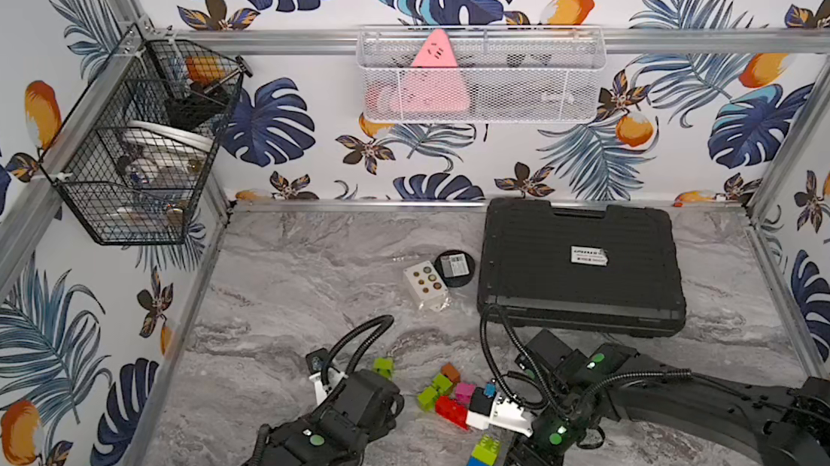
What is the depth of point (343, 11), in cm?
92.9
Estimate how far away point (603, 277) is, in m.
1.039
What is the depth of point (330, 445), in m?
0.622
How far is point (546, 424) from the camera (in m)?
0.728
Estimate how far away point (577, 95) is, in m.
0.902
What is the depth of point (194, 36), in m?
0.958
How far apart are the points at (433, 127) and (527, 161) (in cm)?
21.5
